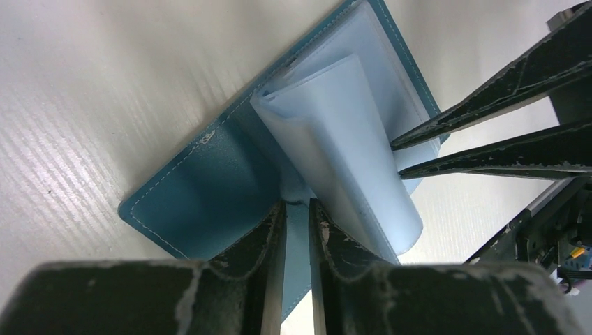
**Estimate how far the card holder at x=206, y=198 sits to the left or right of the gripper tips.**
left: 41 millimetres

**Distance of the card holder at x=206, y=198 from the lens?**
135 millimetres

